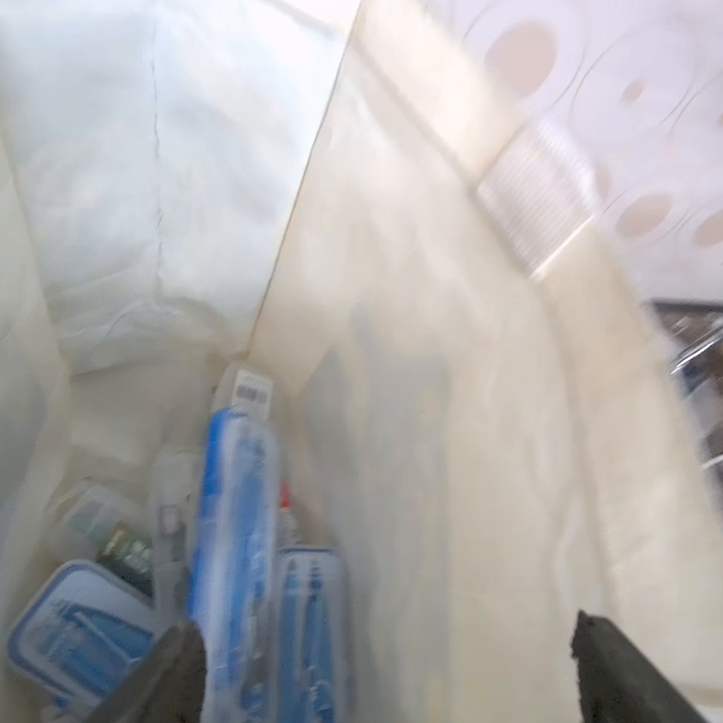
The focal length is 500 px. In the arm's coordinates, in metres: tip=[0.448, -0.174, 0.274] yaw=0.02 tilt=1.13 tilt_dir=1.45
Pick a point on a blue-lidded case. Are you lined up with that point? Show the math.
Blue-lidded case: pixel (233, 559)
Spot straight below the gripper: (277, 717)
Offset right in the picture ~ -0.032 m
Offset up in the picture ~ 0.062 m
Picture right, in the arm's axes = (cos(yaw), sin(yaw)) = (cos(0.02), sin(0.02)) = (1.000, 0.020)
Picture up, in the arm's axes = (-sin(yaw), cos(yaw)) = (-0.020, 1.000)
Move = offset right * picture right + offset up * picture up = -0.032 * (1.000, 0.020) + 0.062 * (-0.020, 1.000) = (-0.033, 0.061) m
New position = tip + move = (0.448, -0.174) + (-0.033, 0.061) = (0.415, -0.113) m
Length of the move = sqrt((-0.033)**2 + 0.061**2) = 0.069 m
Lined up (within 0.02 m)? 0.069 >= 0.02, so no
